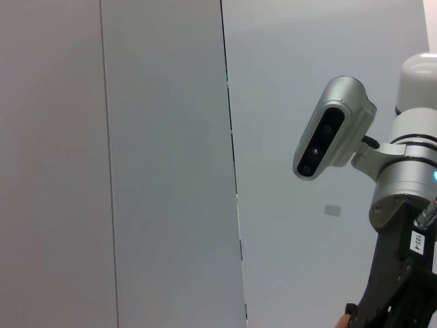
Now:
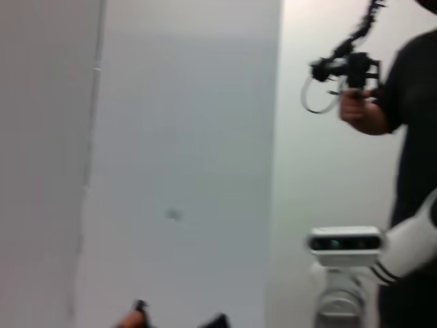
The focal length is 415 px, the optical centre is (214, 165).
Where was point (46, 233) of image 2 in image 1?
[195, 239]
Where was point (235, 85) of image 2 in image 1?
[365, 57]
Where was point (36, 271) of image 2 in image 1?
[192, 277]
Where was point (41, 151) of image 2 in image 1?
[180, 160]
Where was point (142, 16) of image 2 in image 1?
[252, 9]
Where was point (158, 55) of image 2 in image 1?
[275, 44]
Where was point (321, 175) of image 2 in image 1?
out of view
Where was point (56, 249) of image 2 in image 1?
[206, 254]
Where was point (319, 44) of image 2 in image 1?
out of view
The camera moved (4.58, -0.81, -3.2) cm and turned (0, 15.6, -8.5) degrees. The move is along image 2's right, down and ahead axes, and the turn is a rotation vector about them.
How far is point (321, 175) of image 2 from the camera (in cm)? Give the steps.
Same point in image 1: out of view, so can't triangulate
Depth ≈ 153.8 cm
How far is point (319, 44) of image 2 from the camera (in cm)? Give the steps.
Same point in image 1: out of view, so can't triangulate
Depth ≈ 150.6 cm
